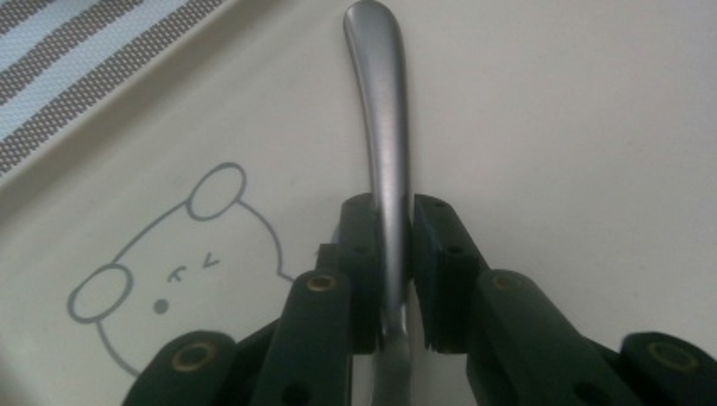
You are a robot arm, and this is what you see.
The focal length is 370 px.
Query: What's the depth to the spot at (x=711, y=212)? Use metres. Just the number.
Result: 0.119
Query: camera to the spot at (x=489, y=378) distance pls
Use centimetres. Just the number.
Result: 6.6
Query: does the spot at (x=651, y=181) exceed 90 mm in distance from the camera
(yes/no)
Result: Yes.
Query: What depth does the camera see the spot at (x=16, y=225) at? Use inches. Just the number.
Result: 4.5
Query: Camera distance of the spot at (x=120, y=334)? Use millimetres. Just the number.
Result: 112
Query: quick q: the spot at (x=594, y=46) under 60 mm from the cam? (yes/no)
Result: No.
